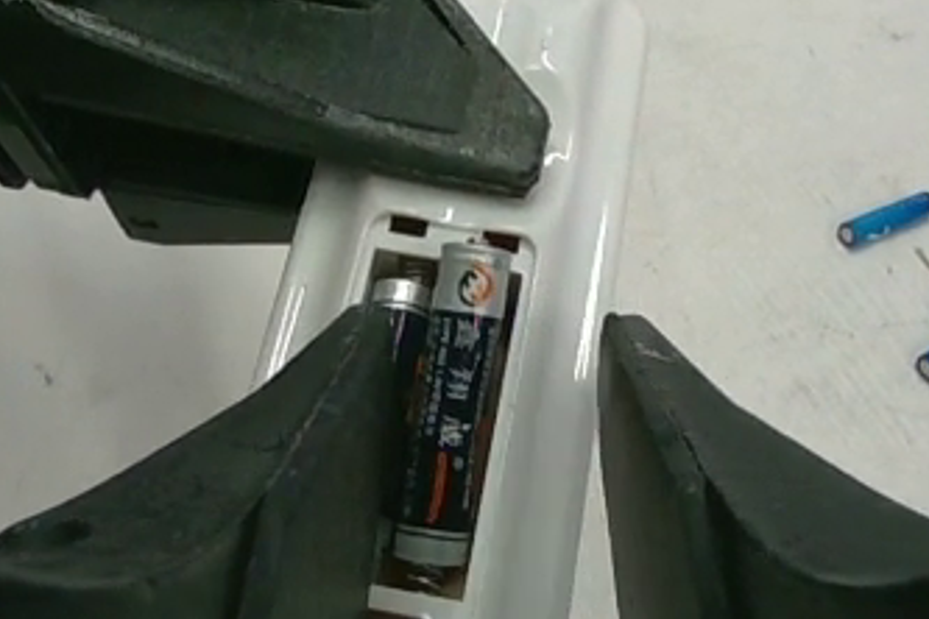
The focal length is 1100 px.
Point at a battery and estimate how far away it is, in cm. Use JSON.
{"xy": [436, 511], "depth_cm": 13.9}
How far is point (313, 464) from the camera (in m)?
0.095
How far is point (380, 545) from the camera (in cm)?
13.8
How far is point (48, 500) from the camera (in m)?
0.324
